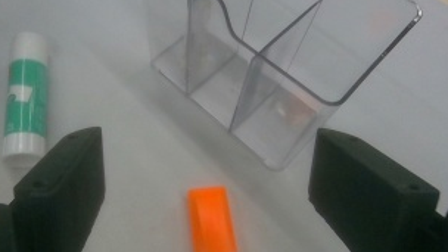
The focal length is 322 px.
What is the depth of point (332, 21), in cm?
17.3
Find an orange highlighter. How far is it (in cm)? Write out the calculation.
Position in the image: (217, 242)
Endpoints: (193, 248), (236, 242)
Size in the image = √((236 − 193)² + (248 − 242)²) = 43 px
Actual size ≈ 2.4 cm
Depth = focal length × actual size / size in the image = 322 × 2.4 / 43 = 18.0 cm
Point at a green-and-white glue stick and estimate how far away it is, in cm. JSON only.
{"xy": [25, 99], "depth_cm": 20.8}
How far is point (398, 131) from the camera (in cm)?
22.6
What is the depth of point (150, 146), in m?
0.220
